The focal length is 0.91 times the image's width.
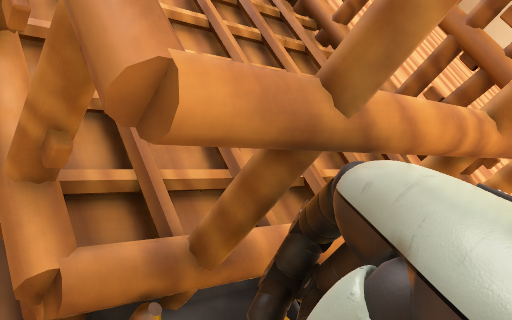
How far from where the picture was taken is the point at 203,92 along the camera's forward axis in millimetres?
118

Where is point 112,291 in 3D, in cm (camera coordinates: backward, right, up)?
(-18.2, -5.6, -5.1)

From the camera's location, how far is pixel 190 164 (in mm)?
305

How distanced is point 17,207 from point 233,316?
0.457ft

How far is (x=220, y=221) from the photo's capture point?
0.194 m

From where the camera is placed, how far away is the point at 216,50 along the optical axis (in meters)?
0.431

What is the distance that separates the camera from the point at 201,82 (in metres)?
0.117

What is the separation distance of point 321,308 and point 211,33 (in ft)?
1.281

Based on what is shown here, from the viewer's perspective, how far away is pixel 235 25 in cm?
45.8

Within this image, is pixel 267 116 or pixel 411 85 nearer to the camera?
pixel 267 116

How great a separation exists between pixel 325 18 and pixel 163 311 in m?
0.443

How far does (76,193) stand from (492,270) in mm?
207

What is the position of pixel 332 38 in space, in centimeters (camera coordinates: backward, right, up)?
(-57.2, 9.4, 14.9)

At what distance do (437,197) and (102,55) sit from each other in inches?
3.36

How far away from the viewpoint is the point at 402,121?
0.591 ft

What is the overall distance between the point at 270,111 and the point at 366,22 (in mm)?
42

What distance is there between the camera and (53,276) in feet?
0.571

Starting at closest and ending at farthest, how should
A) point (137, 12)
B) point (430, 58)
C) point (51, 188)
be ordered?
point (137, 12) < point (51, 188) < point (430, 58)

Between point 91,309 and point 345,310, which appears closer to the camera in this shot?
point 345,310

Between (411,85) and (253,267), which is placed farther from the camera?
(411,85)

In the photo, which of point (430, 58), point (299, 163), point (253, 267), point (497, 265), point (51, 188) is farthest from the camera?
point (430, 58)

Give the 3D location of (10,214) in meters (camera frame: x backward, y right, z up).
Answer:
(-0.181, -0.095, -0.021)

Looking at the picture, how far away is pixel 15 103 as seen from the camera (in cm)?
21.2
